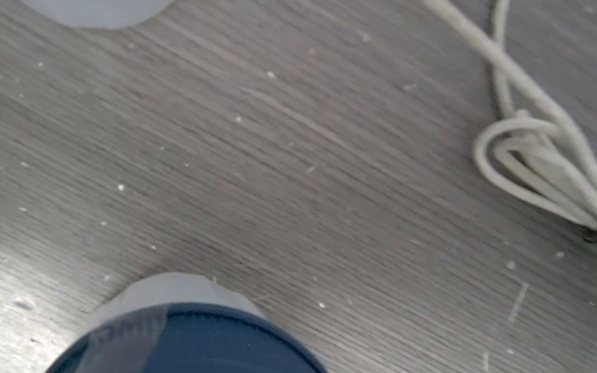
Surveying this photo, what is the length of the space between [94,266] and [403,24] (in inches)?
5.65

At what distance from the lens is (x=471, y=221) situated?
18.9cm

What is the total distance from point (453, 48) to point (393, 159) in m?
0.044

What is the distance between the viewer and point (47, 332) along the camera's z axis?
13.8 centimetres

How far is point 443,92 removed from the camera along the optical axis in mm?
183

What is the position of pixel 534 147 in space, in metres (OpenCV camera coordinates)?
(0.085, -0.012, 0.187)

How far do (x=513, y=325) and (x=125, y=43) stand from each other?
7.37 inches

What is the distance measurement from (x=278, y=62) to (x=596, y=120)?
0.130 m

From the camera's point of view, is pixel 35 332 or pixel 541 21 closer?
pixel 35 332

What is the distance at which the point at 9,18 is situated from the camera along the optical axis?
0.133m

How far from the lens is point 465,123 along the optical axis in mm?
186

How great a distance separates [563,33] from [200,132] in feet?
0.472

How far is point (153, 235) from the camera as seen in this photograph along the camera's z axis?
0.150 meters

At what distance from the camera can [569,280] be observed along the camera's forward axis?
203mm

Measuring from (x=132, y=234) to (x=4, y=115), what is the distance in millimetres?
61

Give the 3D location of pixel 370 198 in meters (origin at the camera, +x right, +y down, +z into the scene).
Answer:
(0.025, 0.005, 0.175)

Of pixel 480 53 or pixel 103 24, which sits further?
pixel 480 53

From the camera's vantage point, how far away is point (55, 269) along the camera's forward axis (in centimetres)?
13.9

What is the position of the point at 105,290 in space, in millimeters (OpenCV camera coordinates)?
(-73, 37, 144)

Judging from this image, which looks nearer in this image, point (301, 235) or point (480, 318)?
point (301, 235)

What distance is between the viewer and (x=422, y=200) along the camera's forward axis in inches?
7.16
